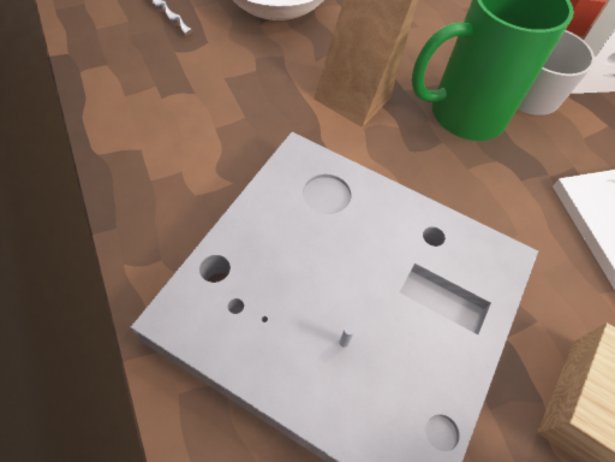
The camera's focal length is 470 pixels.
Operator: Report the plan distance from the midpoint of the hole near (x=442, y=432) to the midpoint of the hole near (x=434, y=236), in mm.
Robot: 132
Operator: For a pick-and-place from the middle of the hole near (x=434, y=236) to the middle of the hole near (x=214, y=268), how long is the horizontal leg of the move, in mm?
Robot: 157
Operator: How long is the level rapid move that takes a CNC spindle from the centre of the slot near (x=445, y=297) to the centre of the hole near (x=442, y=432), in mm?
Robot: 85
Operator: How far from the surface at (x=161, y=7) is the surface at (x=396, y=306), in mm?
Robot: 396
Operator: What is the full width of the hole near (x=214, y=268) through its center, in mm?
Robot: 21
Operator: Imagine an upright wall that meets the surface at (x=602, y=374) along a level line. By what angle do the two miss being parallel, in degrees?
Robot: 90
